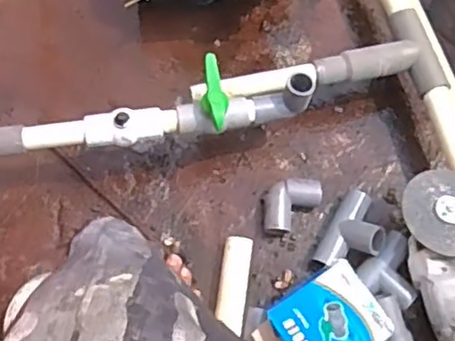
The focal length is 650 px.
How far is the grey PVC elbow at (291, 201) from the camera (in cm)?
79.1
